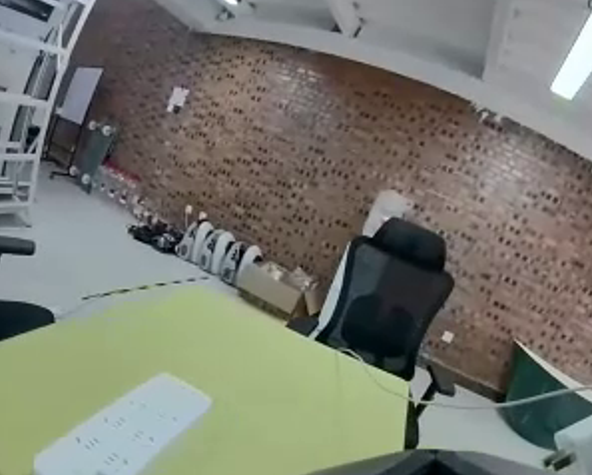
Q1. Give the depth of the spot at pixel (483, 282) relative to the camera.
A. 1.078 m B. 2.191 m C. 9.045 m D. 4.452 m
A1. B.

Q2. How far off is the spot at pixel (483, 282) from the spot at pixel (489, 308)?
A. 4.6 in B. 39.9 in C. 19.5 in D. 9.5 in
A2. D.

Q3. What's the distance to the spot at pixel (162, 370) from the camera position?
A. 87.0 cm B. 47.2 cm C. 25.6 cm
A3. B.

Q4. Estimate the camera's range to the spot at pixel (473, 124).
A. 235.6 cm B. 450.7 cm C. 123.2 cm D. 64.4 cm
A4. A.

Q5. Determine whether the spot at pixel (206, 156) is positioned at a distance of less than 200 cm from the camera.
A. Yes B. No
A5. B.

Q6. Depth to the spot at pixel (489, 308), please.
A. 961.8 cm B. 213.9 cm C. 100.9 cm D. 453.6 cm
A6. B.

